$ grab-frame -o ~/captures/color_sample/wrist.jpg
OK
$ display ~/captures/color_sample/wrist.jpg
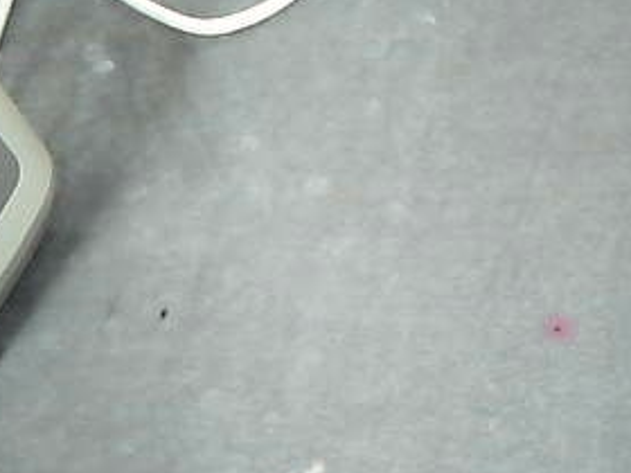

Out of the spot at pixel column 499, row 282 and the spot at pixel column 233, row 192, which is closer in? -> spot at pixel column 499, row 282
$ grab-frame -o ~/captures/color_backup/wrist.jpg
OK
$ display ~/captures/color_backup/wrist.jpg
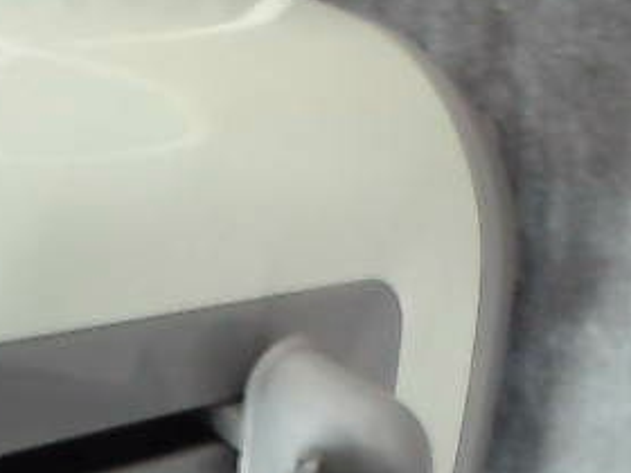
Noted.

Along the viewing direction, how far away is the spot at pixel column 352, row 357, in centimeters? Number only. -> 15.9
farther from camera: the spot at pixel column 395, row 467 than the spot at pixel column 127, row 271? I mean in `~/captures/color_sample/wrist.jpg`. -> No.
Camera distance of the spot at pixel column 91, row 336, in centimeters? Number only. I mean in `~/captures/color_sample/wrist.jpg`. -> 41.9
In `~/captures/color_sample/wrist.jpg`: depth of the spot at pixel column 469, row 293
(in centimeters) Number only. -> 38.5
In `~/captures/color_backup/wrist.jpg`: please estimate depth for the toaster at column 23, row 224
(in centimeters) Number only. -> 12.2
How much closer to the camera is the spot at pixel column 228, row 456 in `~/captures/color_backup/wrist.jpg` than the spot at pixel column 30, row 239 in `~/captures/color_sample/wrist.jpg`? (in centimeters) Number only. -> 28.3
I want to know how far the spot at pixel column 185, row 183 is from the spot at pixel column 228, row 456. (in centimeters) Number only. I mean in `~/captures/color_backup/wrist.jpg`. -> 4.0
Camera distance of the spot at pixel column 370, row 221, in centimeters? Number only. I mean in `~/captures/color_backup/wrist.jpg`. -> 15.9
